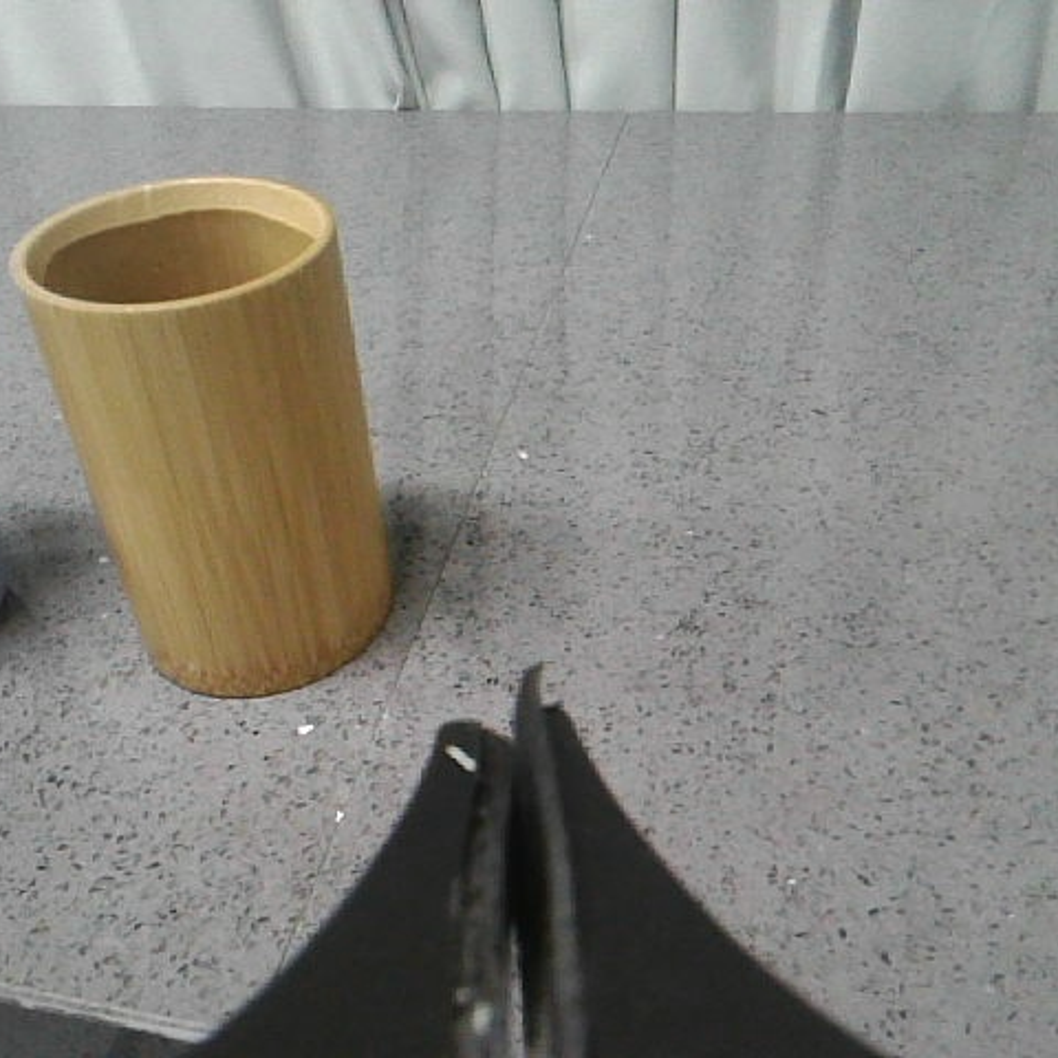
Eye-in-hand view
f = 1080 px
<question>How wide is the bamboo cylinder @ x=232, y=468 where the fingers would close on it?
A: 51 mm
B: 76 mm
C: 114 mm</question>
<answer>B: 76 mm</answer>
<question>What's the z-distance of the bamboo cylinder @ x=232, y=468 from the camera?
A: 278 mm
B: 167 mm
C: 461 mm</question>
<answer>A: 278 mm</answer>
<question>wondering how long the bamboo cylinder @ x=232, y=468 is
A: 150 mm
B: 93 mm</question>
<answer>A: 150 mm</answer>
